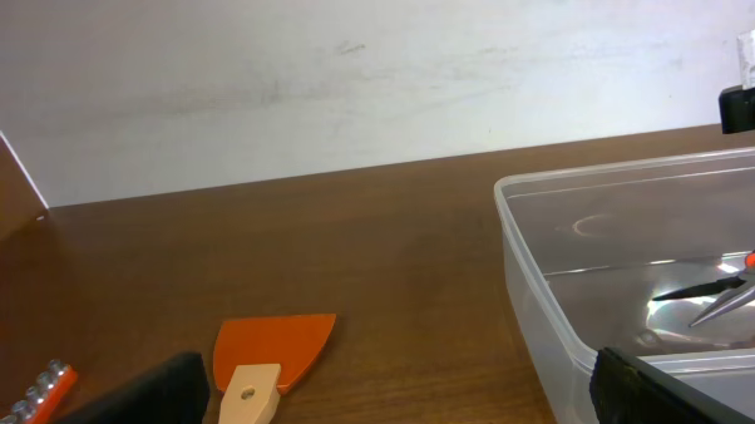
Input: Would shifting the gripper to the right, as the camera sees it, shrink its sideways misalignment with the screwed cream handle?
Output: no
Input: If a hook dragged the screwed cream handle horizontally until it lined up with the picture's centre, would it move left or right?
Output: right
